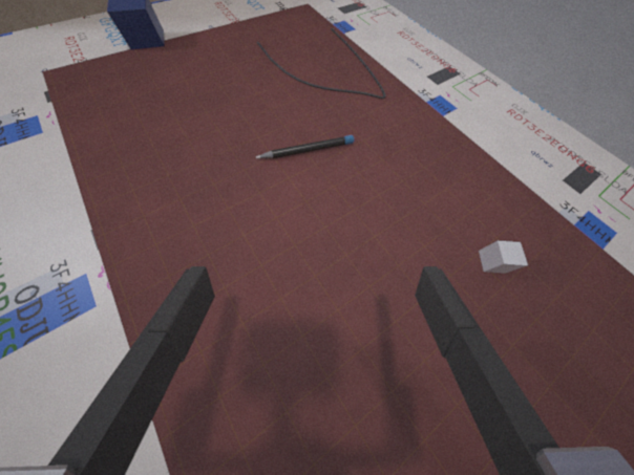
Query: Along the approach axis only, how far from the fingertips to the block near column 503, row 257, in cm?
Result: Projected onto the approach axis, the distance from the fingertips to the block near column 503, row 257 comes to 5.9 cm.
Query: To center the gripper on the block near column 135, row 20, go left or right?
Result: From the hand's current position, the block near column 135, row 20 is to the left.
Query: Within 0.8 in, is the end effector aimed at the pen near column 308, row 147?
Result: No.
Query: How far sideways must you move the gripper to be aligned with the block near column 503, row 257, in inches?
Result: In the left-right direction, the block near column 503, row 257 is displaced from the claw by 6.1 in right.
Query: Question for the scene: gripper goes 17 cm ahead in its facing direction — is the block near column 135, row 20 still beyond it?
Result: Yes.
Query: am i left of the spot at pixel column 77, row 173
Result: No.
